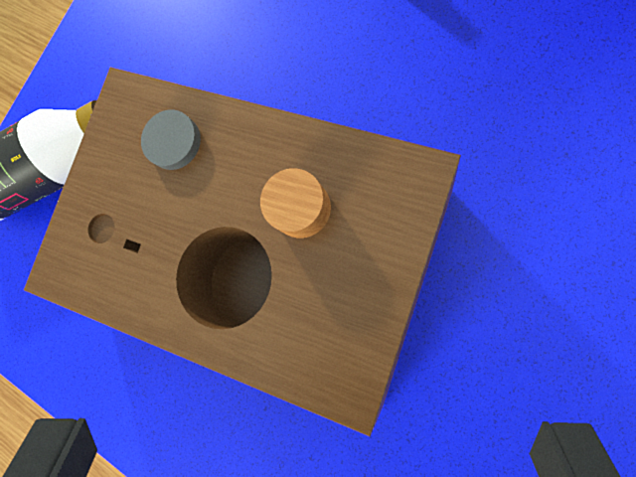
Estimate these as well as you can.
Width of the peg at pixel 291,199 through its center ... 1.2 inches
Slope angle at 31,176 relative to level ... 56 deg
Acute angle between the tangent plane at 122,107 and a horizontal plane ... 0 deg
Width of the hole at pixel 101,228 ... 0.7 inches
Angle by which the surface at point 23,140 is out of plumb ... 84 deg
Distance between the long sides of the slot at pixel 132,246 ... 0.2 inches
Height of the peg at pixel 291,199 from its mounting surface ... 0.8 inches
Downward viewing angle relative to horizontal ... 75 deg
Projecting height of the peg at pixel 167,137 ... 0.3 inches
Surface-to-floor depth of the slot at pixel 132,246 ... 0.4 inches
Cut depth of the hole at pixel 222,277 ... 1.7 inches
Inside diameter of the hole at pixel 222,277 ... 2.1 inches
